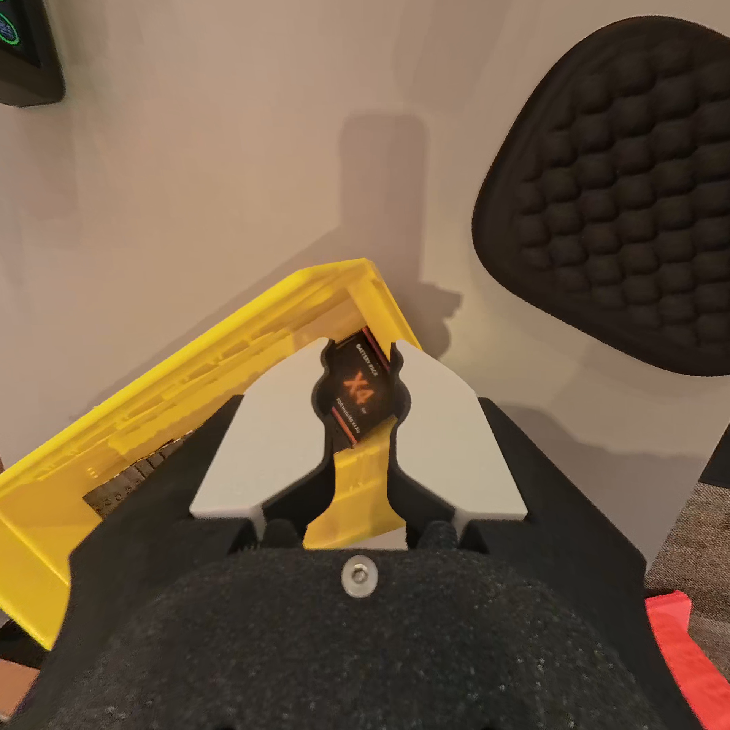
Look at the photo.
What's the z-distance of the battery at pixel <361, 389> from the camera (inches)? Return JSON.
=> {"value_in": 6.3}
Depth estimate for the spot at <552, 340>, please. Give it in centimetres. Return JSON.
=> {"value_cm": 19.2}
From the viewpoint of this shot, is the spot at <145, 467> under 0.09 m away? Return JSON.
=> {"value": false}
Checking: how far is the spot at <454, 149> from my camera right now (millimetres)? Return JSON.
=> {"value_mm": 169}
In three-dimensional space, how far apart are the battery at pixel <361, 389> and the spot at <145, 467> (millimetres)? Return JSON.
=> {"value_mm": 175}
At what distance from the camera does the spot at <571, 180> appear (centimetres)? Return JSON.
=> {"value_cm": 15.0}
